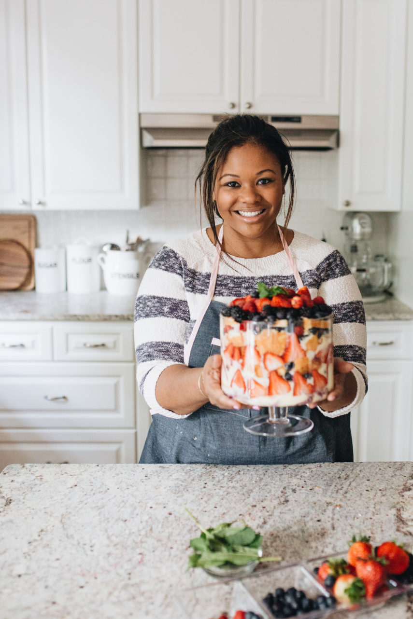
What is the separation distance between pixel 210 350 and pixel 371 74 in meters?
1.75

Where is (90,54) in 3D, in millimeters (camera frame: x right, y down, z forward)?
(-482, -1056, 2568)

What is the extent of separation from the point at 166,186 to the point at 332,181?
0.78 m

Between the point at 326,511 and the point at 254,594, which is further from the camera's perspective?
the point at 326,511

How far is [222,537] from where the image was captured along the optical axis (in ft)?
2.97

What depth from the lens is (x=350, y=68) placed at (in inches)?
102

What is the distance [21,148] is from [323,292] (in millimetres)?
1752

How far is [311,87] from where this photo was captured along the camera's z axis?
2.58 metres

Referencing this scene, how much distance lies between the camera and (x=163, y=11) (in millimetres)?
2527

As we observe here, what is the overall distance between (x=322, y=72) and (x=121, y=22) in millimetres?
853

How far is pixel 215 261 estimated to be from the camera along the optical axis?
1.41 metres

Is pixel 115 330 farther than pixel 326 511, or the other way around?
pixel 115 330

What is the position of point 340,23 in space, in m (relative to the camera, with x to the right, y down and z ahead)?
(0.55, -1.18, 2.56)

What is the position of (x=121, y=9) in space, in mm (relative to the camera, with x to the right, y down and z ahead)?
(-346, -1231, 2543)

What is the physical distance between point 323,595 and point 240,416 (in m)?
0.61

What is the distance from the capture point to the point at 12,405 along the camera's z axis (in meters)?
2.47

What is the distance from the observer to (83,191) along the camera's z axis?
2664 millimetres

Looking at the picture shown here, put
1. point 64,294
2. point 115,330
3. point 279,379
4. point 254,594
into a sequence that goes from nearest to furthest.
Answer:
point 254,594 < point 279,379 < point 115,330 < point 64,294

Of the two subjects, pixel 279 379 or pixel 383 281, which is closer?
pixel 279 379

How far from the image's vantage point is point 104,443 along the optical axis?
2.52 meters

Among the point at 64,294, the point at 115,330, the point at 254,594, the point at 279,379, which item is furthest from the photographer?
the point at 64,294

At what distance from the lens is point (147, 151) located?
292 centimetres

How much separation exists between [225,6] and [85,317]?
54.6 inches
